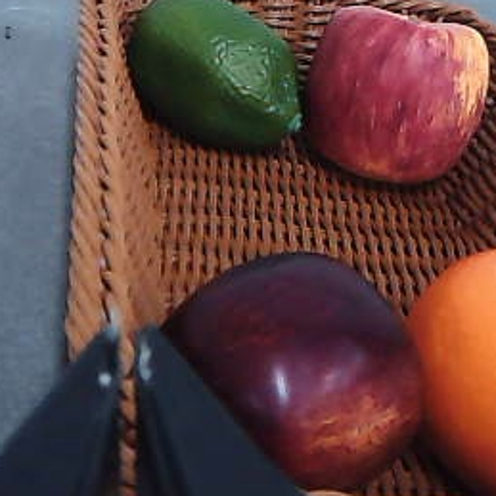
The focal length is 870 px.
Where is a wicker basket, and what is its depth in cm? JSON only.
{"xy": [169, 209], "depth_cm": 33.5}
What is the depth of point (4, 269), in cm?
30.9
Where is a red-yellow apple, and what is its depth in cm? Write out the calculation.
Location: (399, 81)
Edges: (309, 80), (482, 113)
Size in pixels = √((482 - 309)² + (113 - 80)²) = 176 px
True size ≈ 6.9 cm
Depth = focal length × true size / size in pixels = 870 × 6.9 / 176 = 34.1 cm
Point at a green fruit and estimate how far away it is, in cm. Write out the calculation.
Location: (215, 71)
Edges: (136, 20), (298, 128)
Size in pixels = √((298 - 136)² + (128 - 20)²) = 195 px
True size ≈ 8.3 cm
Depth = focal length × true size / size in pixels = 870 × 8.3 / 195 = 37.0 cm
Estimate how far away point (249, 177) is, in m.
0.364
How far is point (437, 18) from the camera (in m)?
0.413
